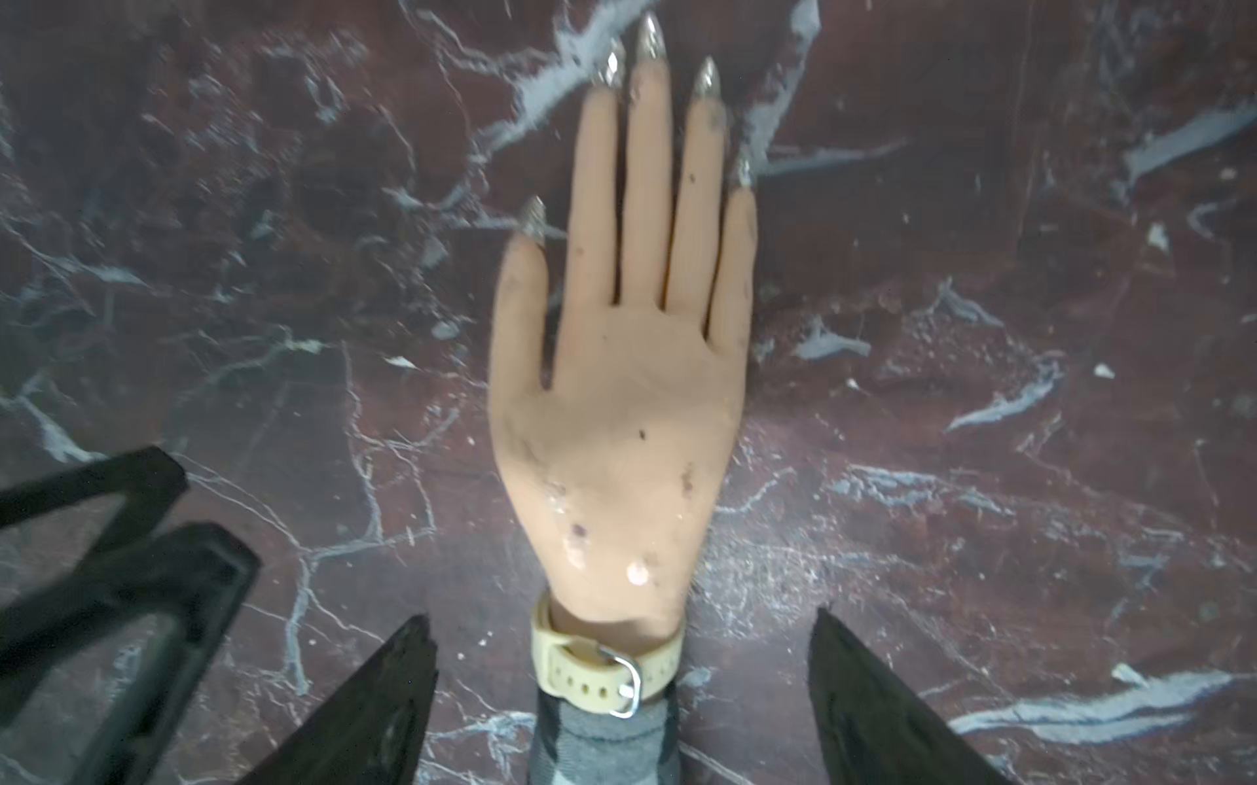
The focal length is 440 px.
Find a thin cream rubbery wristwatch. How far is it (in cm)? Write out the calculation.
Location: (604, 680)
Endpoints: (531, 643), (673, 676)
Apparent size = √((673 − 531)² + (676 − 643)²) = 146 px
Real size ≈ 4.9 cm
Distance from the camera = focal length × real size ÷ apparent size = 440 × 4.9 ÷ 146 = 14.8 cm
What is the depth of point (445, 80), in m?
0.18
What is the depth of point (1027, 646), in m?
0.16
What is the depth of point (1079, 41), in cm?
13.6
